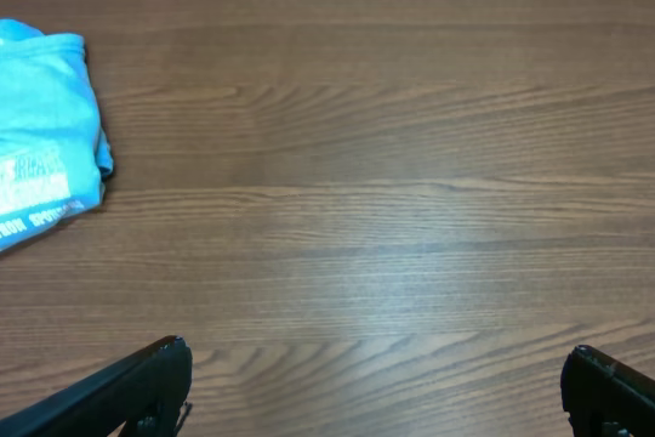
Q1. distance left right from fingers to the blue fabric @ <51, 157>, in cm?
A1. left: 29.6

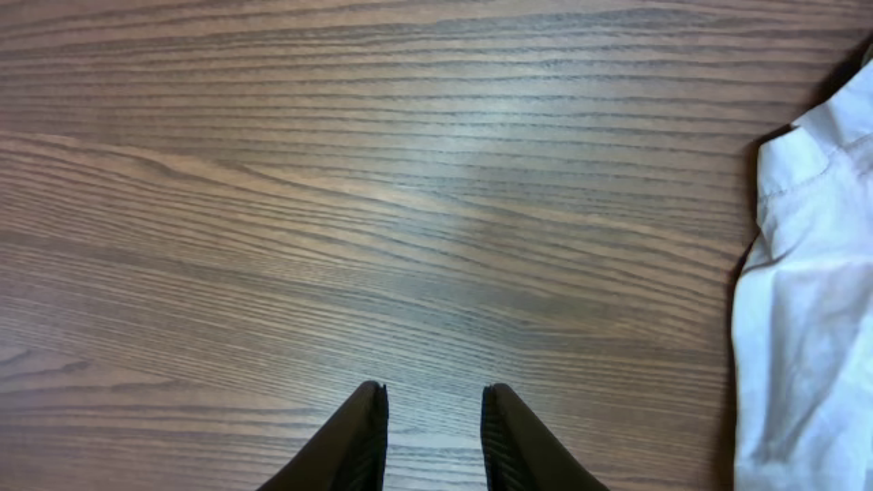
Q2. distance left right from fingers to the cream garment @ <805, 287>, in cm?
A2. right: 20.5

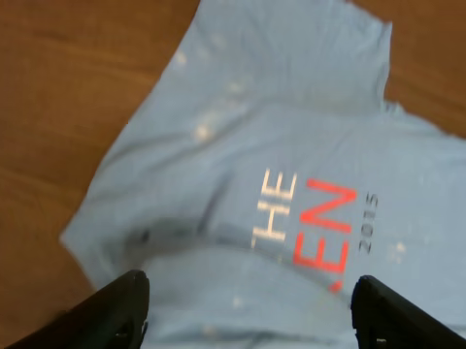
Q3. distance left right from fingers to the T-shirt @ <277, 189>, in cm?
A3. right: 2.3

